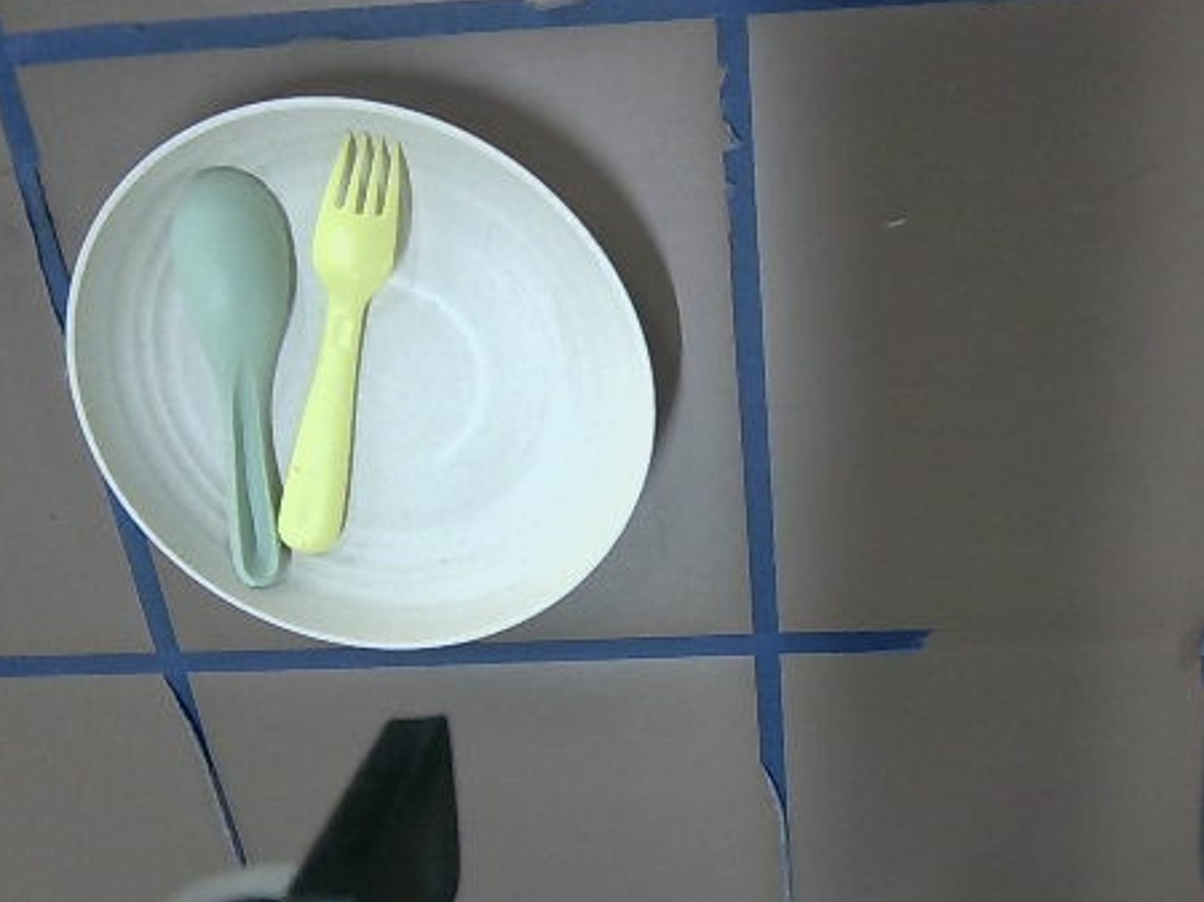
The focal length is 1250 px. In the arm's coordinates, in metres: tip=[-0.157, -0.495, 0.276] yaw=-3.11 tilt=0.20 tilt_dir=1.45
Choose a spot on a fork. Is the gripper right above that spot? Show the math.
Fork: pixel (354, 242)
Going straight down, the gripper lands at: (813, 222)
Error right in the picture ~ -0.149 m
Error up in the picture ~ -0.001 m
Picture right, in the arm's axes = (cos(yaw), sin(yaw)) = (cos(-3.11), sin(-3.11)) = (-1.000, -0.032)
Picture up, in the arm's axes = (-sin(yaw), cos(yaw)) = (0.032, -1.000)
Move = error right * picture right + error up * picture up = -0.149 * (-1.000, -0.032) + (-0.001) * (0.032, -1.000) = (0.149, 0.006) m
New position = tip + move = (-0.157, -0.495) + (0.149, 0.006) = (-0.008, -0.489) m
Distance to move = sqrt(0.149**2 + 0.006**2) = 0.149 m
Lined up (within 0.02 m)? 0.149 >= 0.02, so no
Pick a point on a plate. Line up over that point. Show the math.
Plate: pixel (504, 442)
Going straight down, the gripper lands at: (813, 222)
Error right in the picture ~ -0.112 m
Error up in the picture ~ -0.080 m
Picture right, in the arm's axes = (cos(yaw), sin(yaw)) = (cos(-3.11), sin(-3.11)) = (-1.000, -0.032)
Picture up, in the arm's axes = (-sin(yaw), cos(yaw)) = (0.032, -1.000)
Move = error right * picture right + error up * picture up = -0.112 * (-1.000, -0.032) + (-0.080) * (0.032, -1.000) = (0.109, 0.084) m
New position = tip + move = (-0.157, -0.495) + (0.109, 0.084) = (-0.048, -0.411) m
Distance to move = sqrt(0.109**2 + 0.084**2) = 0.138 m
Lined up before the move (within 0.02 m)? 0.138 >= 0.02, so no
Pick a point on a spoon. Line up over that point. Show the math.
Spoon: pixel (228, 220)
Going straight down, the gripper lands at: (813, 222)
Error right in the picture ~ -0.193 m
Error up in the picture ~ 0.005 m
Picture right, in the arm's axes = (cos(yaw), sin(yaw)) = (cos(-3.11), sin(-3.11)) = (-1.000, -0.032)
Picture up, in the arm's axes = (-sin(yaw), cos(yaw)) = (0.032, -1.000)
Move = error right * picture right + error up * picture up = -0.193 * (-1.000, -0.032) + 0.005 * (0.032, -1.000) = (0.193, 0.001) m
New position = tip + move = (-0.157, -0.495) + (0.193, 0.001) = (0.036, -0.494) m
Distance to move = sqrt(0.193**2 + 0.001**2) = 0.193 m
Lined up before the move (within 0.02 m)? 0.193 >= 0.02, so no
